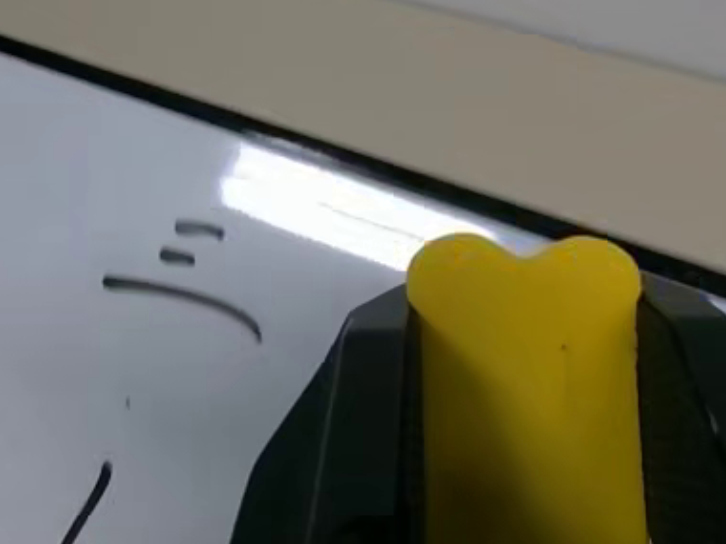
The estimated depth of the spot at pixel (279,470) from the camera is 6.8 centimeters.
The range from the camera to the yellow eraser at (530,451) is 8.4 centimeters.
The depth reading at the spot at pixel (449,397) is 8.6 centimeters.
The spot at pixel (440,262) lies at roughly 8.8 centimeters from the camera.
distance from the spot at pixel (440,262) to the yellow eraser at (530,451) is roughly 2.4 centimeters
